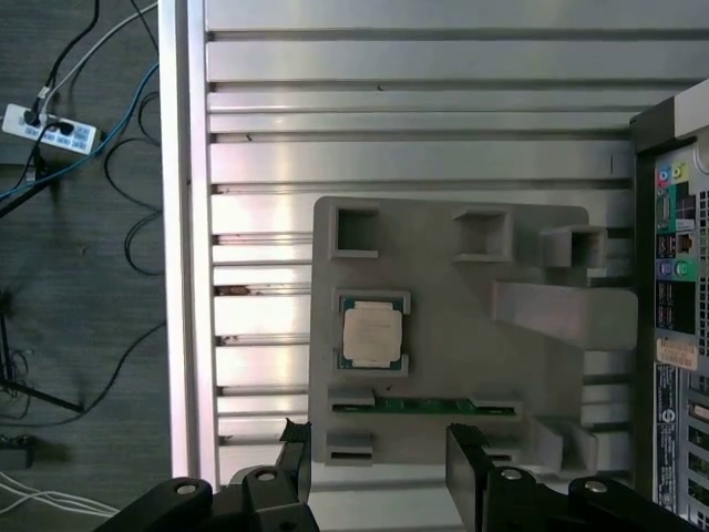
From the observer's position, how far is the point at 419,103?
1.135ft

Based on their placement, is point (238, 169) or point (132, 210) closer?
point (238, 169)

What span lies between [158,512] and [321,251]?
0.845 ft

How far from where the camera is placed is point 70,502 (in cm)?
118.2

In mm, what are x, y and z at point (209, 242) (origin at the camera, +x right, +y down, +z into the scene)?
(-112, -24, 344)

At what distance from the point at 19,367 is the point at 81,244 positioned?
0.371 meters

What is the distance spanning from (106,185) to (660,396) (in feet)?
4.081

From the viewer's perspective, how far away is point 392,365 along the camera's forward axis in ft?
1.085

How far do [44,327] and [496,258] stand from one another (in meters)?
1.265

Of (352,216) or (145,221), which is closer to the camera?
(352,216)

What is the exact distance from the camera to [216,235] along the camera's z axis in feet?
1.136

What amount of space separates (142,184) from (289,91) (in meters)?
0.957

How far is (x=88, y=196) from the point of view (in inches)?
45.14

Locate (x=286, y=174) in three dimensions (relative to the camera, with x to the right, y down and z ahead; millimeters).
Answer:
(-52, -77, 344)

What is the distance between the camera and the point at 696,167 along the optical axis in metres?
0.296

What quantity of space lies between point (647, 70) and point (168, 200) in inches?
15.54

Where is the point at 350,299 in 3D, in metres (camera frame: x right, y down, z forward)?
(-0.002, 0.020, 0.329)

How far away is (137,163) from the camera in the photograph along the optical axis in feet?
3.768

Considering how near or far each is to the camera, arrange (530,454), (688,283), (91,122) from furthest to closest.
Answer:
(91,122) > (530,454) > (688,283)

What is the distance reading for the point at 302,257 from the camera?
346 millimetres

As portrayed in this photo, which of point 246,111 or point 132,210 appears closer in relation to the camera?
point 246,111

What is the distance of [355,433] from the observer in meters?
0.343

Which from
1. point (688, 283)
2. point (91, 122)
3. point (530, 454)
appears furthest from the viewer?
point (91, 122)
